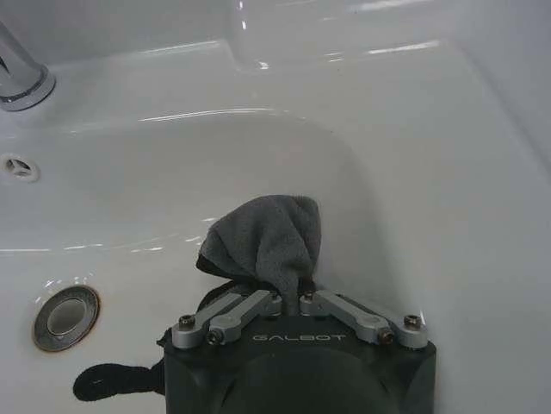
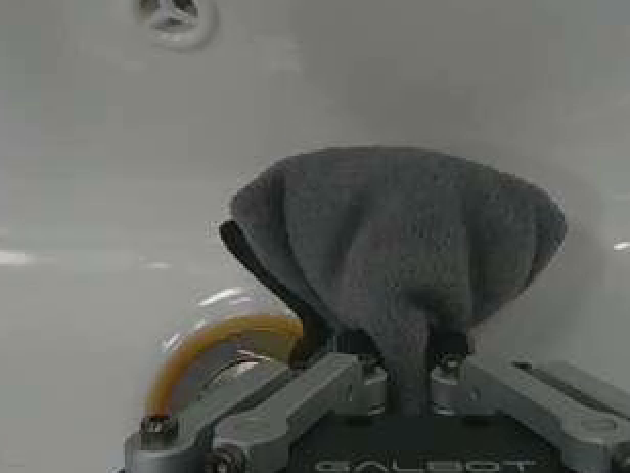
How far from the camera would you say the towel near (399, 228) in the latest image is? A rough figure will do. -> 7 inches.
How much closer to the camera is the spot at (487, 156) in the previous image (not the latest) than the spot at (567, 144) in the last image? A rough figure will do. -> 3 inches.
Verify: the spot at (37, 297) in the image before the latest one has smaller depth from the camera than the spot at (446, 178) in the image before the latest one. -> Nope.
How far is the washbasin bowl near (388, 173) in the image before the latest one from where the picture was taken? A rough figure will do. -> 7 inches.
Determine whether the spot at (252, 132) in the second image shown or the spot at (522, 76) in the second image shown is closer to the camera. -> The spot at (522, 76) in the second image shown.
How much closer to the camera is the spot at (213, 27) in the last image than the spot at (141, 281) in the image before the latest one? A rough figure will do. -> 2 inches.
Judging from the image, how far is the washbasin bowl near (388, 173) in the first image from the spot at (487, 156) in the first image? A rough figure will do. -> 2 inches.
